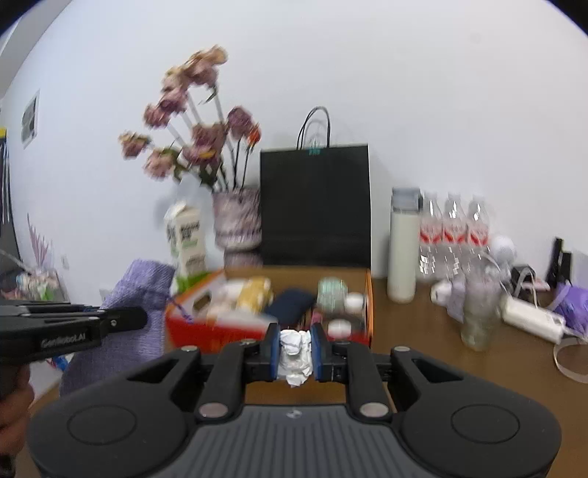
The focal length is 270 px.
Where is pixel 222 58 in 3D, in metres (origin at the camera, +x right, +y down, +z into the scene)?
(-0.133, -0.379, 0.382)

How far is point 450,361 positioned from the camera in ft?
1.160

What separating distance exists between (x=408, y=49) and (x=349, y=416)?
2.497ft

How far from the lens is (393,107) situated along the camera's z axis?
552 millimetres

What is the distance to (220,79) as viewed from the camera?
636 millimetres

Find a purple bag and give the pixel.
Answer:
[573,305]

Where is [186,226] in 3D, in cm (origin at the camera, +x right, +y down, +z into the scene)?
(-25.6, -9.1, 60.5)

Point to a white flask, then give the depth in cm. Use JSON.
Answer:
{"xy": [404, 246], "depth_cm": 51.7}

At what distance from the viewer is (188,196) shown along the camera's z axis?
80.4 centimetres

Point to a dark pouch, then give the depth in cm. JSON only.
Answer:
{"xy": [290, 302], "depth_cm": 51.1}

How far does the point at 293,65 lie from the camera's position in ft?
1.890

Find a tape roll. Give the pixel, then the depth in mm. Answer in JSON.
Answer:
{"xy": [333, 291], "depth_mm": 513}

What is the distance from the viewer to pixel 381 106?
0.560 meters

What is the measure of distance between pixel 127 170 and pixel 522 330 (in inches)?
49.63

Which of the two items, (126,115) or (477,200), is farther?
(126,115)

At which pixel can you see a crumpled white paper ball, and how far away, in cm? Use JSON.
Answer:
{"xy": [294, 353], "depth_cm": 12.6}

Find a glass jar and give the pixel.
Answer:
[478, 313]

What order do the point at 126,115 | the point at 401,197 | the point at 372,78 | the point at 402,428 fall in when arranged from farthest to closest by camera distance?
1. the point at 126,115
2. the point at 372,78
3. the point at 401,197
4. the point at 402,428

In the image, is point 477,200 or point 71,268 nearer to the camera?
point 477,200

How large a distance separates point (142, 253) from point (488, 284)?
107.9 cm

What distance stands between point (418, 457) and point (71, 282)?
180.8 centimetres

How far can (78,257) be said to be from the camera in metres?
1.121

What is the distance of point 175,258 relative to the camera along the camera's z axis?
63.6 centimetres
